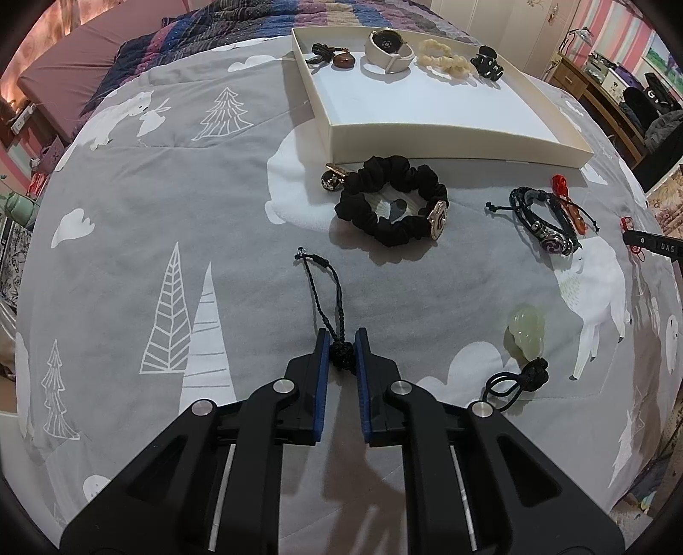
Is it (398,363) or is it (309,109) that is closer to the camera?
(398,363)

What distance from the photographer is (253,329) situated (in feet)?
0.414

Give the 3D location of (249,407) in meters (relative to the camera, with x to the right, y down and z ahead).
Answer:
(-0.025, 0.037, 0.063)

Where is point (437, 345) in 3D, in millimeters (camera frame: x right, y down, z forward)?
(51, 39, 129)

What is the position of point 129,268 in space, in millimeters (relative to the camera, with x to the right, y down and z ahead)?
(-137, -3, 130)

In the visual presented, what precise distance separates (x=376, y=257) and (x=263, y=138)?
0.407ft

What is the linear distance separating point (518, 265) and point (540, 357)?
0.064 meters

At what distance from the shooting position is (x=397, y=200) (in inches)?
6.30

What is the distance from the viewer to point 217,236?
5.63 inches

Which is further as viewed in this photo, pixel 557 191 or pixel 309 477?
pixel 557 191

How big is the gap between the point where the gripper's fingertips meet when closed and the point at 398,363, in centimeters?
3.1

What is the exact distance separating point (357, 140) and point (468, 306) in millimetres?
118

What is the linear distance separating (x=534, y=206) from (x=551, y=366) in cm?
12.8

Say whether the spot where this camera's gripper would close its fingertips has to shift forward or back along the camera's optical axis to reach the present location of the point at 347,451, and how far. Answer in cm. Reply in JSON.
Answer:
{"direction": "back", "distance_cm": 2.3}

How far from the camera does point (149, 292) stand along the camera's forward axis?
0.127 meters

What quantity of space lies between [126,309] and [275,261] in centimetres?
10.2

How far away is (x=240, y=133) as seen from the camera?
17.6 centimetres

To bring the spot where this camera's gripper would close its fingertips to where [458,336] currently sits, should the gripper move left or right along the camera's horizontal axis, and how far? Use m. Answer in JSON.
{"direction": "right", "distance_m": 0.064}

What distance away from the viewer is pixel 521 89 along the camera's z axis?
0.822ft

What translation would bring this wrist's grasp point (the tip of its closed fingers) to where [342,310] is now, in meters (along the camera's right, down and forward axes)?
(0.001, -0.016, 0.003)

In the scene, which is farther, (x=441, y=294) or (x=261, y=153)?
(x=261, y=153)

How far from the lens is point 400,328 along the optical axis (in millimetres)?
132

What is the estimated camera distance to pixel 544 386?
0.121 meters

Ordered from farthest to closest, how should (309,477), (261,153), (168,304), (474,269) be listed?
(261,153)
(474,269)
(168,304)
(309,477)

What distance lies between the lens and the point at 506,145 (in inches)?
6.60

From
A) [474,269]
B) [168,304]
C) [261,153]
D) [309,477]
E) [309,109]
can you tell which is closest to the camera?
[309,477]

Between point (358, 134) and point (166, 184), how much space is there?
0.140 m
